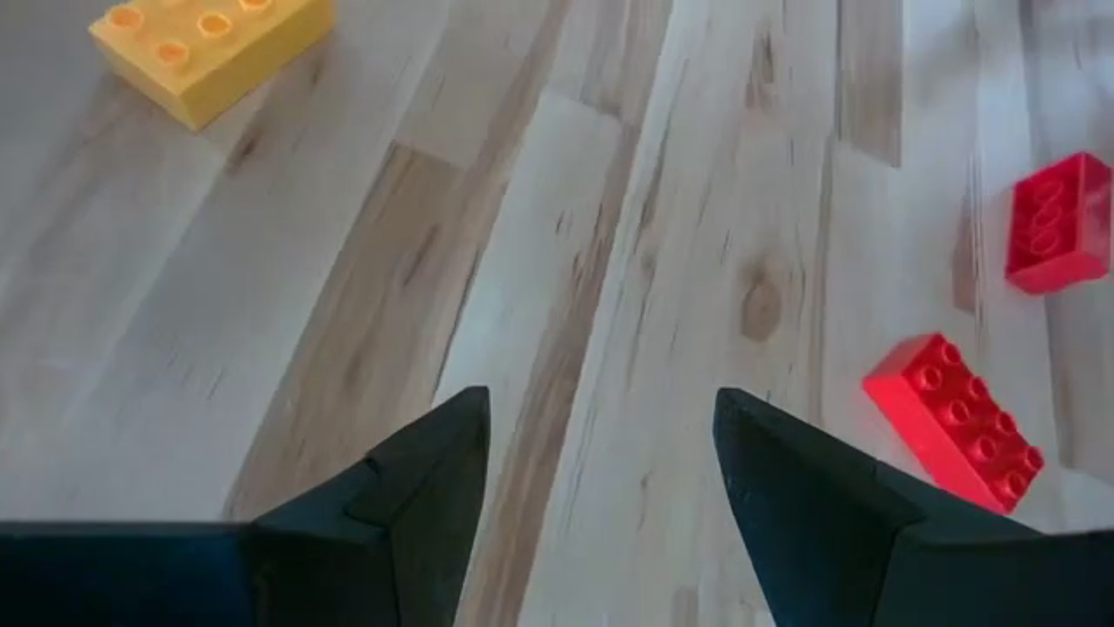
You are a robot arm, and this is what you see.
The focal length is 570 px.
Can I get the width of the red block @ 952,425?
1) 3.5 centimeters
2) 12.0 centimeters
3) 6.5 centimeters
1
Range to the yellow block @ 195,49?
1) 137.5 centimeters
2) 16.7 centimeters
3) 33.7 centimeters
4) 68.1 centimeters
2
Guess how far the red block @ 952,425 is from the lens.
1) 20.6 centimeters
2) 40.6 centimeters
1
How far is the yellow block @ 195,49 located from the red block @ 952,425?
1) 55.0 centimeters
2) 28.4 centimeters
2
